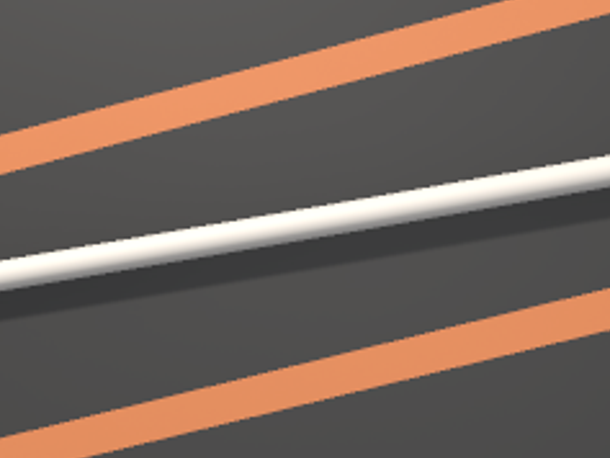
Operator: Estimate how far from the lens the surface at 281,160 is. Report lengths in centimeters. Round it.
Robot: approximately 13 cm
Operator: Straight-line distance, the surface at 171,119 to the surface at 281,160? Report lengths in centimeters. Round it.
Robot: approximately 2 cm
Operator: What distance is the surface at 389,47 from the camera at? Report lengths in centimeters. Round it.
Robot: approximately 13 cm
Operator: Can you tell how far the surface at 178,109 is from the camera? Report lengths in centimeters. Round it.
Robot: approximately 14 cm
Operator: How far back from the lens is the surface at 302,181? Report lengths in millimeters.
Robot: approximately 134 mm
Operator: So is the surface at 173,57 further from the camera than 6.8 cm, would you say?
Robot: yes
